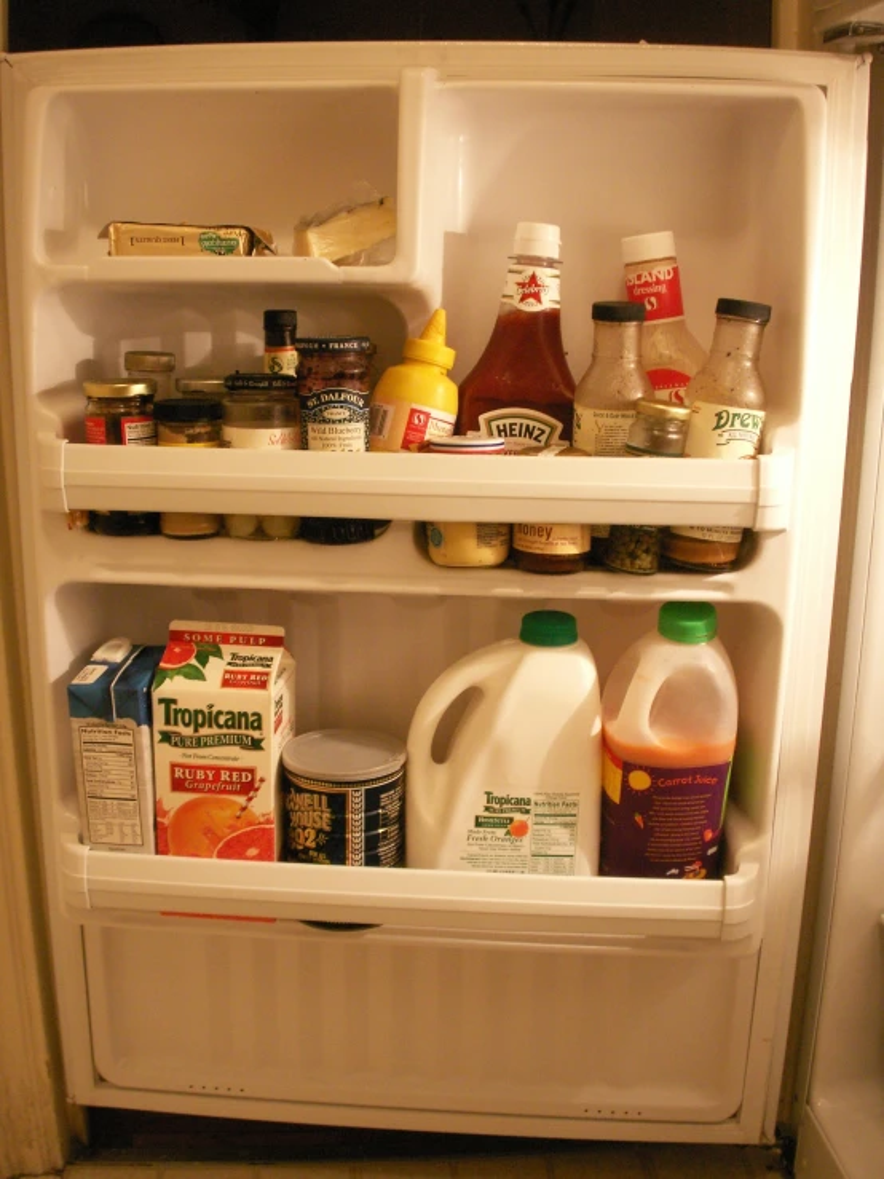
Which is bigger, the small glass jar located at (335, 420) or the drew's dressing bottle located at (723, 423)?
Answer: the drew's dressing bottle
Tell me if the tropicana juice carton located at (221, 739) would slide into a 40 millimeters opening without touching the sides. Write 1 for yes and 0 for no.
Answer: 0
Tell me how wide the drew's dressing bottle located at (723, 423) is. Report lengths in millimetres.
Answer: 55 millimeters
Can you tell how far the tropicana juice carton located at (221, 739) is from the camera? Report lengths in millimetres.
Answer: 1184 millimeters
What's the distance from my viewpoint to the drew's dressing bottle located at (723, 423)? Report lengths in millimetres.
Answer: 1117 millimeters
Camera-to-small glass jar located at (335, 420) range? Report lengths in millimetres.
Answer: 1132 millimeters
